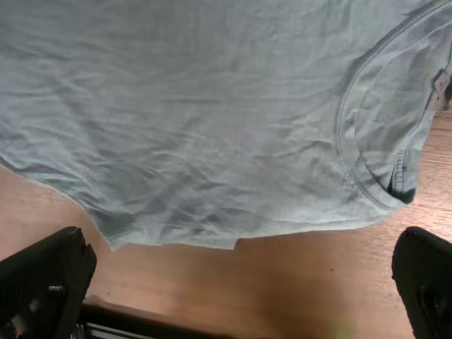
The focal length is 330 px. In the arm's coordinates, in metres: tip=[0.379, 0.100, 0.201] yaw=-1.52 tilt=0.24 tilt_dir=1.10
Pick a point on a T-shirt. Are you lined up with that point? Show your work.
T-shirt: at (211, 102)
Where the gripper would land: (292, 127)
Offset right in the picture ~ -0.075 m
Offset up in the picture ~ 0.020 m
Picture right, in the arm's axes = (cos(yaw), sin(yaw)) = (cos(-1.52), sin(-1.52)) = (0.051, -0.999)
Picture up, in the arm's axes = (-sin(yaw), cos(yaw)) = (0.999, 0.051)
Move = offset right * picture right + offset up * picture up = -0.075 * (0.051, -0.999) + 0.020 * (0.999, 0.051) = (0.016, 0.076) m
New position = tip + move = (0.379, 0.100) + (0.016, 0.076) = (0.395, 0.176) m
Distance to move = sqrt(0.016**2 + 0.076**2) = 0.078 m
Lined up (within 0.02 m)? 0.078 >= 0.02, so no
